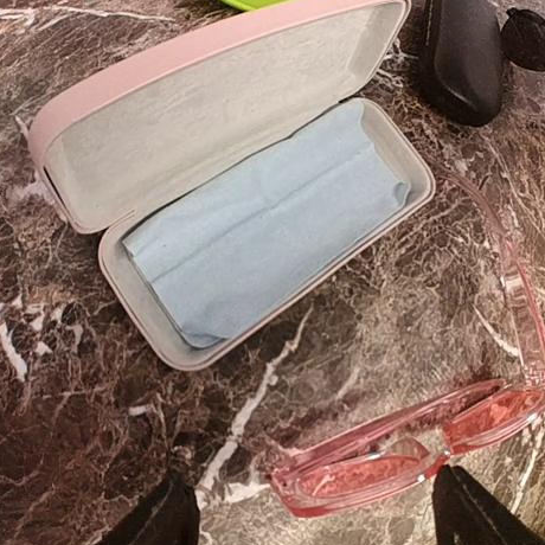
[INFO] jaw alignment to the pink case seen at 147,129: Left: 0.06 meters / up: 0.08 meters
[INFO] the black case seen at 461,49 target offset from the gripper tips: Right: 0.10 meters / up: 0.13 meters / forward: 0.20 meters
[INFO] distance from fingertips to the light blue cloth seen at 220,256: 0.11 meters
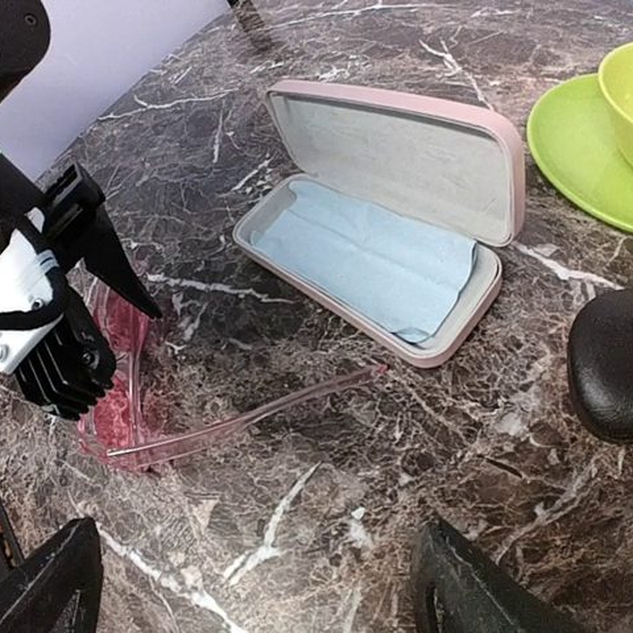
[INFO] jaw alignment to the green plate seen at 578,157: Right: 0.19 meters / up: 0.08 meters
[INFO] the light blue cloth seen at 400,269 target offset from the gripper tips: Right: 0.08 meters / up: 0.01 meters / forward: 0.16 meters
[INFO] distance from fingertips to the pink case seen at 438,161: 0.19 meters
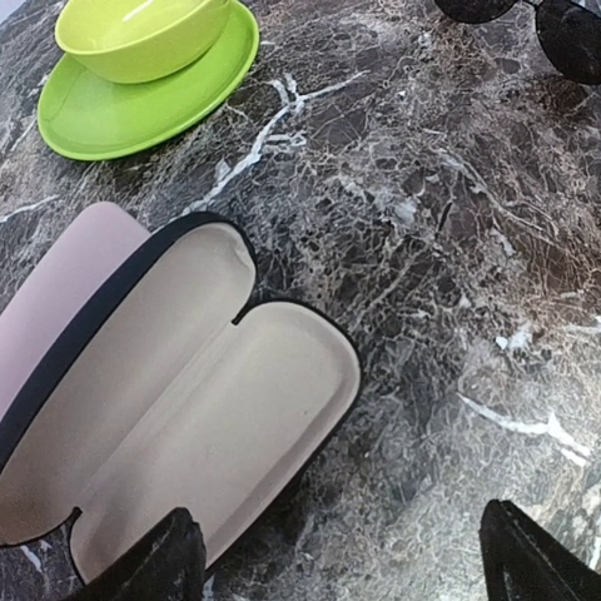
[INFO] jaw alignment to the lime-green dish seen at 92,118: Left: 0.15 meters / up: 0.10 meters
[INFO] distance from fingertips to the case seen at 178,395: 0.09 meters
